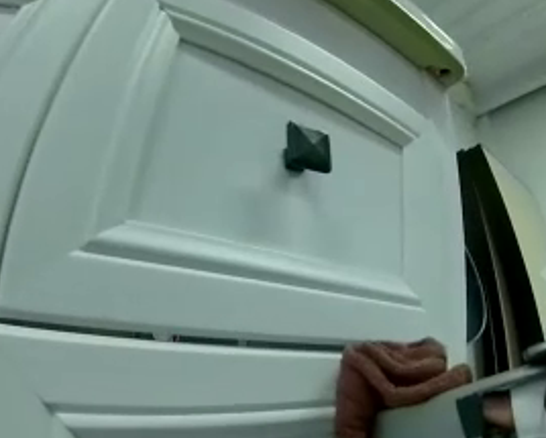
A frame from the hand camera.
the cloth near (390,384) depth value ... 13.4 centimeters
the spot at pixel (494,133) camera depth ... 243.4 centimeters
distant one of the spot at pixel (251,74), the spot at pixel (353,394) ... the spot at pixel (251,74)
farther target (the spot at pixel (465,129), the spot at pixel (157,96)) ... the spot at pixel (465,129)
